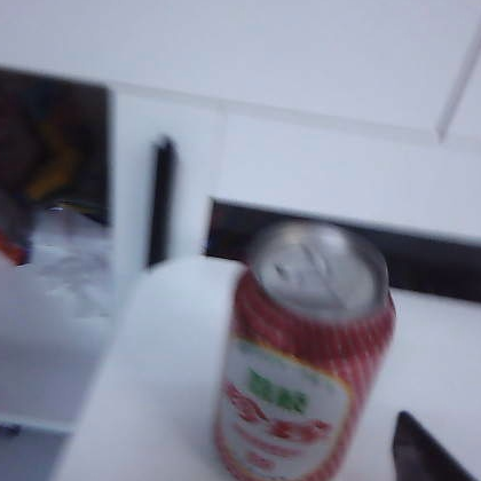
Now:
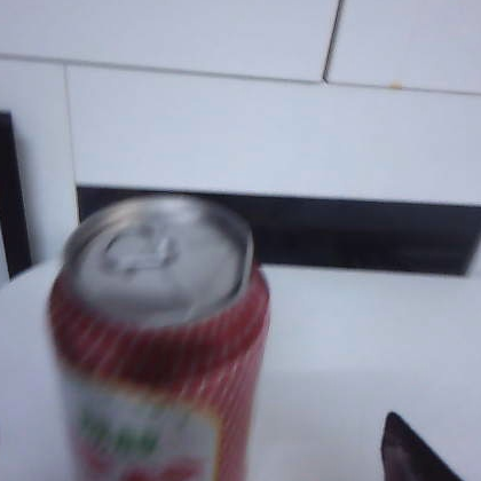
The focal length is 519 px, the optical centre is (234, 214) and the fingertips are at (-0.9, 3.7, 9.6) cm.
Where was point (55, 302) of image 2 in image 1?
[241, 290]
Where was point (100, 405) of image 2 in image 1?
[265, 370]
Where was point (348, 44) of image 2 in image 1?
[466, 104]
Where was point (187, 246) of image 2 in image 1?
[337, 267]
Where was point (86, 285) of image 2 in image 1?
[266, 282]
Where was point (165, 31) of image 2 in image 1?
[309, 83]
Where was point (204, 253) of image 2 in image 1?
[350, 274]
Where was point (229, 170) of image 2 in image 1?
[342, 201]
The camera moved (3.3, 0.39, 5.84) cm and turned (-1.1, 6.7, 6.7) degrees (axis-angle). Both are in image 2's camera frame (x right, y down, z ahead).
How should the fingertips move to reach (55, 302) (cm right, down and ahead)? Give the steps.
In image 1: (241, 290)
Lens distortion: small
With the camera's turn undone = (241, 290) rotated by (1.1, -6.7, -6.7) degrees = (189, 282)
Shift in x = 189 - 55 = 134 px
Pixels from centre = 189 - 234 = -45 px
Depth = (focal length * move right - pixels from centre * move ahead) / shift = (519 * 3.3 - (-45) * 5.84) / 134 = (1712.7 - (-262.8)) / 134 = 1975.5 / 134 = 14.7 cm
Right of the camera = (x - centre x) * depth / focal length = (55 - 234) * 14.7 / 519 = -5.1 cm
Down from the camera = (y - centre y) * depth / focal length = (302 - 214) * 14.7 / 519 = 2.5 cm
From the fingertips = (right, down, depth) - fingertips = (-5.1, 2.5, 14.7) - (-0.9, 3.7, 9.6) = (-4.2, -1.2, 5.1) cm
Between the fingers? no
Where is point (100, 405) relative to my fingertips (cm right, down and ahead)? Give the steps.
In image 1: (265, 370)
Lens distortion: small
With the camera's turn undone = (265, 370) rotated by (1.1, -6.7, -6.7) degrees = (222, 358)
Shift in x = 222 - 100 = 122 px
Pixels from centre = 222 - 234 = -12 px
Depth = (focal length * move right - pixels from centre * move ahead) / shift = (519 * 3.3 - (-12) * 5.84) / 122 = (1712.7 - (-70.08)) / 122 = 1782.78 / 122 = 14.6 cm
Right of the camera = (x - centre x) * depth / focal length = (100 - 234) * 14.6 / 519 = -3.8 cm
Down from the camera = (y - centre y) * depth / focal length = (405 - 214) * 14.6 / 519 = 5.4 cm
From the fingertips = (right, down, depth) - fingertips = (-3.8, 5.4, 14.6) - (-0.9, 3.7, 9.6) = (-2.9, 1.7, 5.0) cm
Between the fingers? no
